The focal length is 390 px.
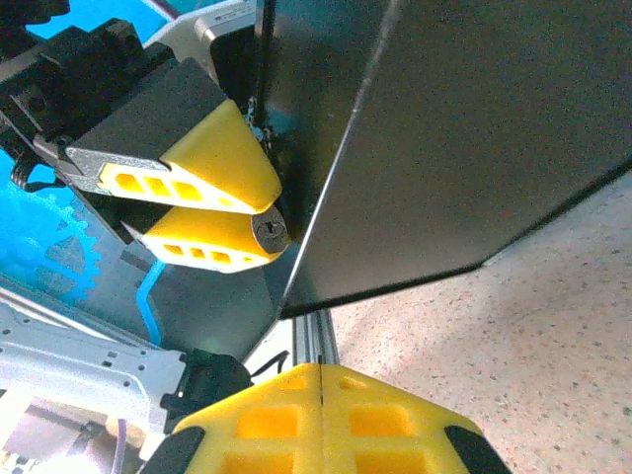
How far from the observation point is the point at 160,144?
129mm

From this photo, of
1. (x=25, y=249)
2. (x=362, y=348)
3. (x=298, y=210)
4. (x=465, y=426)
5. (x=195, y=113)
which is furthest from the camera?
(x=25, y=249)

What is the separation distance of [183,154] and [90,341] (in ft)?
1.035

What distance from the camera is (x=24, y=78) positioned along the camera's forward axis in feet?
0.447

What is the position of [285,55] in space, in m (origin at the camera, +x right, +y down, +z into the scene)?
(-0.011, -0.064, 0.134)

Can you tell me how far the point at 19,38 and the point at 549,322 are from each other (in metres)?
0.341

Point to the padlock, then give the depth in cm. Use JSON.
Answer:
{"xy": [269, 232], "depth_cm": 16.6}

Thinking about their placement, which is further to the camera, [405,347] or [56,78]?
[405,347]

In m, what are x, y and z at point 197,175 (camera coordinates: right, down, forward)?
(-0.040, -0.022, 0.130)

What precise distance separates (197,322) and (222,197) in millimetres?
637

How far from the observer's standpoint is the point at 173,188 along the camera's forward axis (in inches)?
5.46

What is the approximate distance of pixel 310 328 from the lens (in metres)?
0.570

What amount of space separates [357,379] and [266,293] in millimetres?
639

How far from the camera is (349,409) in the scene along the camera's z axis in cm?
7.0

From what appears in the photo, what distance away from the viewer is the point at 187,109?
13.7 cm

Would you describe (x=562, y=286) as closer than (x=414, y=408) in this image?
No

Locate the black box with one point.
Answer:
[474,129]

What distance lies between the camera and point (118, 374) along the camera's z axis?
34.9 cm

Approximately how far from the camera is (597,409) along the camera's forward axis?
0.200 meters
